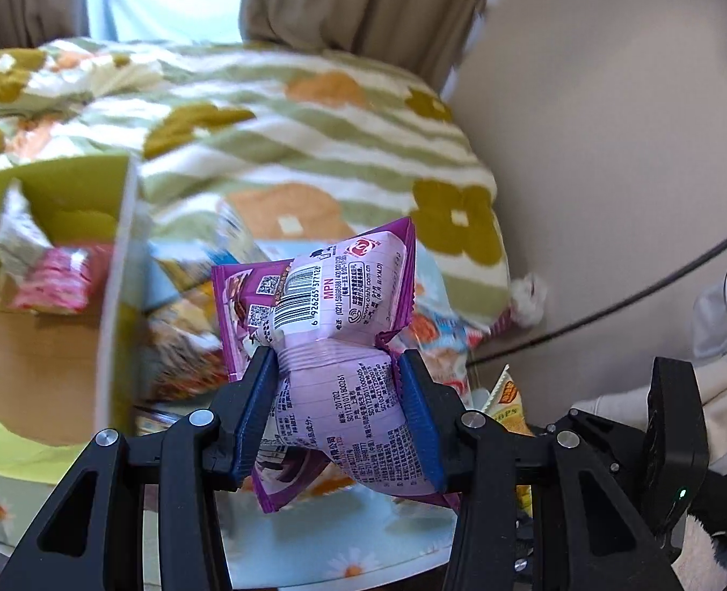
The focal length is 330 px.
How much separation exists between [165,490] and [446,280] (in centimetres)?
69.7

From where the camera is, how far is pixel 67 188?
0.240m

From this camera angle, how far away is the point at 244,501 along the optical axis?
0.282m

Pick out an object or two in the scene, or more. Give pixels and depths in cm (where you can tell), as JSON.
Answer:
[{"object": "green box", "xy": [120, 287], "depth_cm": 20.1}, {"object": "table", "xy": [340, 567]}, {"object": "purple packet", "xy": [335, 352], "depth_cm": 10.8}]

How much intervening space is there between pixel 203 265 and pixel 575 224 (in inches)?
36.47

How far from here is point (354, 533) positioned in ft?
1.011

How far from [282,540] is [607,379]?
33.35 inches

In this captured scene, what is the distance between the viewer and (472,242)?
2.469ft

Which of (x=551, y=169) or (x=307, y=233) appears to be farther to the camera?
(x=551, y=169)

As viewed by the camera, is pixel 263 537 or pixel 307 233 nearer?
pixel 263 537

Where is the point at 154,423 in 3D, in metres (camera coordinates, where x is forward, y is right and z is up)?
(0.229, -0.178, -0.115)

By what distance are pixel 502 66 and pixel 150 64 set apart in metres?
1.197

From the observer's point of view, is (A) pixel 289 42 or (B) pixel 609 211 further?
(A) pixel 289 42

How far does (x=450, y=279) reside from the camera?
0.705 metres

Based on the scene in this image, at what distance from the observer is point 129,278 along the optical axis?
223 mm

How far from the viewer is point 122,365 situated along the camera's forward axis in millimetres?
206

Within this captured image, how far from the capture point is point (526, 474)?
6.4 cm

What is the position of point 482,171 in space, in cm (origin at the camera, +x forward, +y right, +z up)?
(86.2, 35.0, 35.0)
